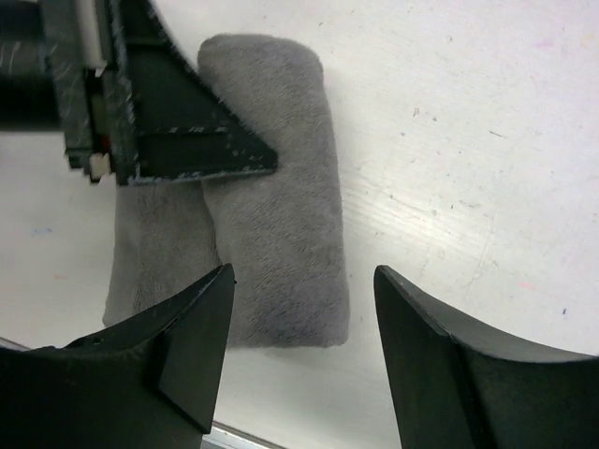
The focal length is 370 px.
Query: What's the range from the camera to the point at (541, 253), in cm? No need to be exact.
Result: I'd say 28 centimetres.
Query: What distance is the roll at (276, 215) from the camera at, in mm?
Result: Approximately 203 millimetres.
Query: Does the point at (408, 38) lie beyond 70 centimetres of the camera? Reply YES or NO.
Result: NO
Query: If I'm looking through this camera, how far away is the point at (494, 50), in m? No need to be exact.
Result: 0.29 metres.
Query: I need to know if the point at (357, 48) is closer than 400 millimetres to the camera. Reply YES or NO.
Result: YES
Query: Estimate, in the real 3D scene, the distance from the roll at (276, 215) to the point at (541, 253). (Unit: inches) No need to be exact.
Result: Somewhere around 8 inches.
